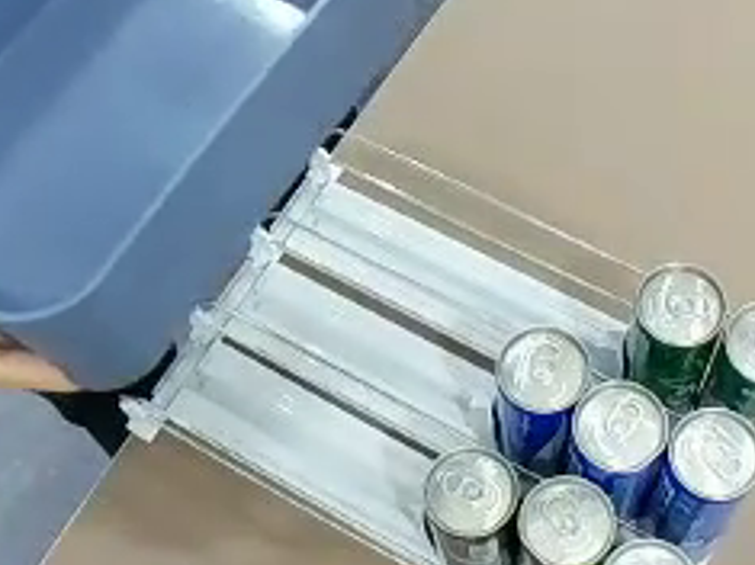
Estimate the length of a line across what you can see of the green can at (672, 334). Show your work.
Actual span ~ 4.8 cm
Edge pixels: (630, 323), (714, 346)
Span in the image = sqrt((714 - 630)**2 + (346 - 323)**2) = 87 px
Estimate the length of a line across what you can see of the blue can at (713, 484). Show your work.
Actual span ~ 4.5 cm
Edge pixels: (669, 459), (741, 501)
Span in the image = sqrt((741 - 669)**2 + (501 - 459)**2) = 83 px
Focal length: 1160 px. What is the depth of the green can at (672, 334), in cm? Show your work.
Depth = focal length * actual span / span in the image = 1160 * 4.8 / 87 = 64.0 cm
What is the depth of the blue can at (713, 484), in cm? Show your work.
Depth = focal length * actual span / span in the image = 1160 * 4.5 / 83 = 62.9 cm
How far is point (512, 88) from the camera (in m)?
0.868
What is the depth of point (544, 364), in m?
0.625
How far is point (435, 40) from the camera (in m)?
0.891
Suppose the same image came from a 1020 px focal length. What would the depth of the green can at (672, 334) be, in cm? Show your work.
Depth = focal length * actual span / span in the image = 1020 * 4.8 / 87 = 56.3 cm
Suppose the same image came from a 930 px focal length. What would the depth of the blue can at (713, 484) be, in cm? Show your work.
Depth = focal length * actual span / span in the image = 930 * 4.5 / 83 = 50.4 cm
